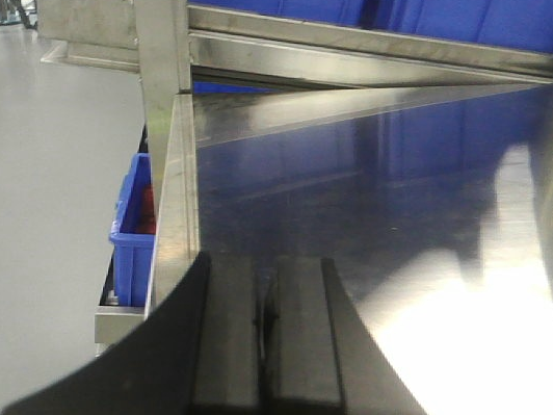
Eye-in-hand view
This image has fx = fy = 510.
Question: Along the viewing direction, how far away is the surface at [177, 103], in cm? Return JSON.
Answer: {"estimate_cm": 60.7}

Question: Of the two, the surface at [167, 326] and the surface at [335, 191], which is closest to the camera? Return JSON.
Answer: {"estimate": "surface at [167, 326]"}

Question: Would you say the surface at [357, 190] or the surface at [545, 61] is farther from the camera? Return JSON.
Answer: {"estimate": "surface at [545, 61]"}

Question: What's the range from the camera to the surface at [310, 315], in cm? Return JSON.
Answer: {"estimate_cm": 9.2}

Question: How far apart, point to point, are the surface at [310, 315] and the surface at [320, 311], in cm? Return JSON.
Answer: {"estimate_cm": 0.3}

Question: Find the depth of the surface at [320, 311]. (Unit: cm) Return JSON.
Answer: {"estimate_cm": 9.3}

